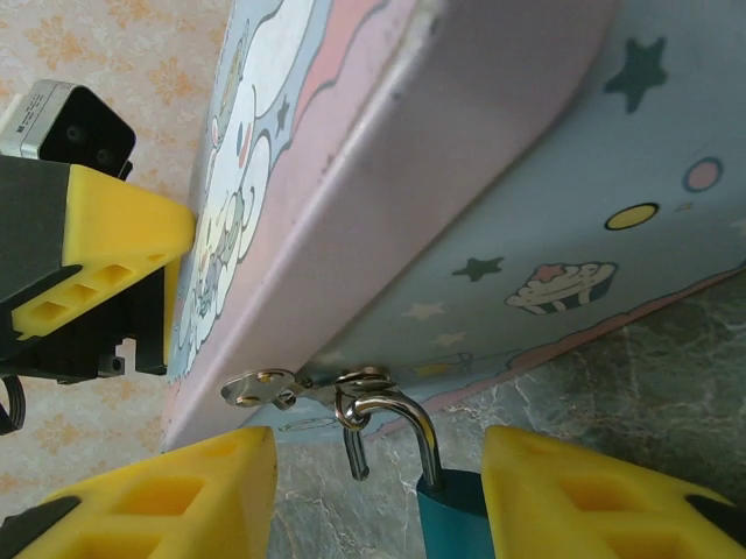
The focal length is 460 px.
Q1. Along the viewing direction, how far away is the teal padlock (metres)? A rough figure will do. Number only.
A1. 0.09

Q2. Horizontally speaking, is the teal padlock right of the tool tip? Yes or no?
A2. Yes

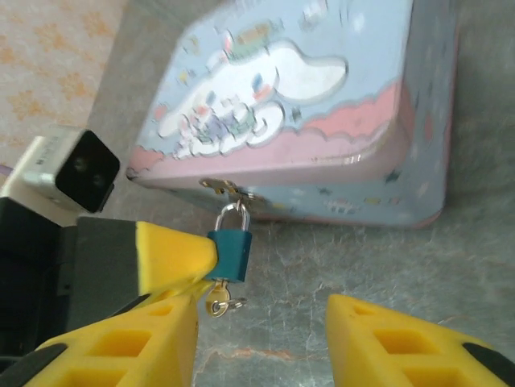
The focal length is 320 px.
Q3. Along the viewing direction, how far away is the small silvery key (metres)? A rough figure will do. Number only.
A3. 0.15

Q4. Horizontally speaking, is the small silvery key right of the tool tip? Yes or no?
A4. No

